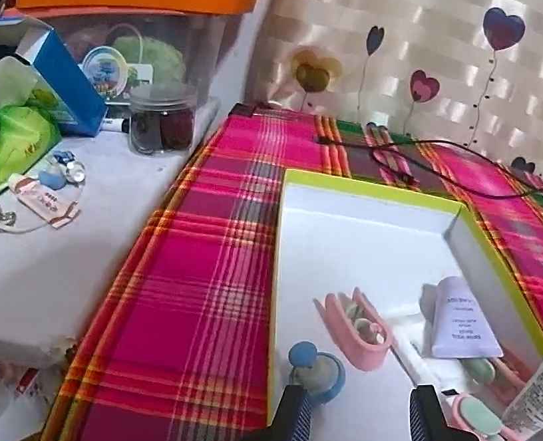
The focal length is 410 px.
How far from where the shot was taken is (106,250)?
26.6cm

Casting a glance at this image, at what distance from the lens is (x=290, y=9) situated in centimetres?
48.4

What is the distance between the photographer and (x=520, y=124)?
55.3 cm

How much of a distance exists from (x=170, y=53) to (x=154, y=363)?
0.35m

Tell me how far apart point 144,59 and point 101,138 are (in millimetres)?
96

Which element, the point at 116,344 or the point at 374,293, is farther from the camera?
the point at 374,293

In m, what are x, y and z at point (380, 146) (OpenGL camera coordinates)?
(0.136, 0.098, -0.512)

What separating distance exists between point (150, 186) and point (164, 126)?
0.268 ft

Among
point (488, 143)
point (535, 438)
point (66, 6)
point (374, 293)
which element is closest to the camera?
point (535, 438)

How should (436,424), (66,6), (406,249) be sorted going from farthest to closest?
(66,6)
(406,249)
(436,424)

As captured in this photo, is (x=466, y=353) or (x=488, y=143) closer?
(x=466, y=353)

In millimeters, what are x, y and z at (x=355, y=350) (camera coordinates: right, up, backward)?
(41, -64, -194)

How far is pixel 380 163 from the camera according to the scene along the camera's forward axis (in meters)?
0.46

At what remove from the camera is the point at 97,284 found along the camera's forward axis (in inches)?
9.35

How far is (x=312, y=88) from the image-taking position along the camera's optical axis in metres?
0.56

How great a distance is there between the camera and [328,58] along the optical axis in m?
0.53

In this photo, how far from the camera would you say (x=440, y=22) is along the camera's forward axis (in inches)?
20.32

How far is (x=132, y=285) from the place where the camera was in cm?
23.6

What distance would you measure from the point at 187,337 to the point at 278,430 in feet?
0.41

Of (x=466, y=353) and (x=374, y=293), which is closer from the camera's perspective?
(x=466, y=353)

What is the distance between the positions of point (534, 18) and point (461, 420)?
1.887 feet

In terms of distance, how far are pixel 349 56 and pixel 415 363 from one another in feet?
1.50

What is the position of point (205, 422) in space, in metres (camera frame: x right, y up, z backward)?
(-0.033, -0.087, -0.166)
